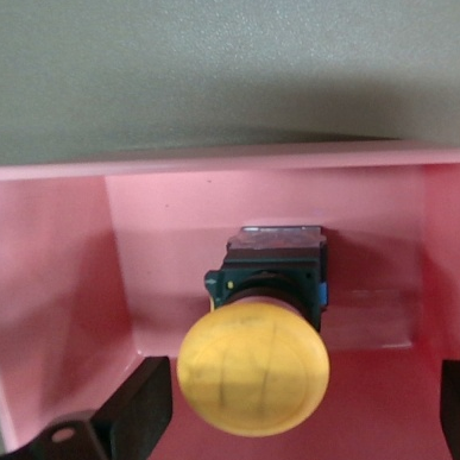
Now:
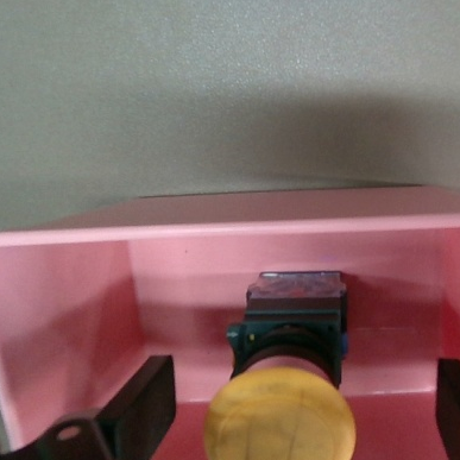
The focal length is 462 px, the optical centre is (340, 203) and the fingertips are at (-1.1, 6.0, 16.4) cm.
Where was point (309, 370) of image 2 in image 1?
[283, 307]
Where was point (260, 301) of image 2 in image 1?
[240, 251]
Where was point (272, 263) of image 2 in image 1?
[254, 217]
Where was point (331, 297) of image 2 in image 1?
[310, 247]
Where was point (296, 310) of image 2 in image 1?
[275, 259]
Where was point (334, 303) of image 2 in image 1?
[313, 252]
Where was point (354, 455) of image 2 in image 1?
[328, 394]
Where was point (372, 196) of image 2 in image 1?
[351, 146]
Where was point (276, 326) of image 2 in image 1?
[254, 272]
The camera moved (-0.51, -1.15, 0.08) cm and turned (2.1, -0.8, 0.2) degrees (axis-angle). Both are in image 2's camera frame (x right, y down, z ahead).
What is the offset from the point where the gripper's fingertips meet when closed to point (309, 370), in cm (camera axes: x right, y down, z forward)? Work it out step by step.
In image 1: (283, 307)
Lens distortion: small
Without the rotation = (283, 307) rotated by (-2.1, 0.8, -0.2) degrees = (289, 325)
Parallax in y = 325 − 370 = -45 px
Pixels from centre = 325 − 203 = 122 px
Depth = (focal length × move down − pixels from centre × move ahead) ÷ parallax = (462 × (-1.15) − 122 × 0.08) ÷ (-45) = (-531.3 − 9.76) ÷ (-45) = -541.06 ÷ (-45) = 12.0 cm
Right of the camera = (x − centre x) × depth ÷ focal length = (309 − 340) × 12.0 ÷ 462 = -0.8 cm
Down from the camera = (y − centre y) × depth ÷ focal length = (370 − 203) × 12.0 ÷ 462 = 4.3 cm
From the fingertips = (right, down, depth) − fingertips = (-0.8, 4.3, 12.0) − (-1.1, 6.0, 16.4) = (0.3, -1.7, -4.4) cm
Is that point where the fingertips would close? no
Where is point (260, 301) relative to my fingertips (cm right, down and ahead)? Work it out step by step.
In image 1: (240, 251)
Lens distortion: small
Without the rotation = (240, 251) rotated by (-2.1, 0.8, -0.2) degrees = (246, 268)
Parallax in y = 268 − 301 = -33 px
Pixels from centre = 268 − 203 = 65 px
Depth = (focal length × move down − pixels from centre × move ahead) ÷ parallax = (462 × (-1.15) − 65 × 0.08) ÷ (-33) = (-531.3 − 5.2) ÷ (-33) = -536.5 ÷ (-33) = 16.3 cm
Right of the camera = (x − centre x) × depth ÷ focal length = (260 − 340) × 16.3 ÷ 462 = -2.8 cm
Down from the camera = (y − centre y) × depth ÷ focal length = (301 − 203) × 16.3 ÷ 462 = 3.5 cm
From the fingertips = (right, down, depth) − fingertips = (-2.8, 3.5, 16.3) − (-1.1, 6.0, 16.4) = (-1.7, -2.5, -0.1) cm
Is that point where the fingertips would close? no
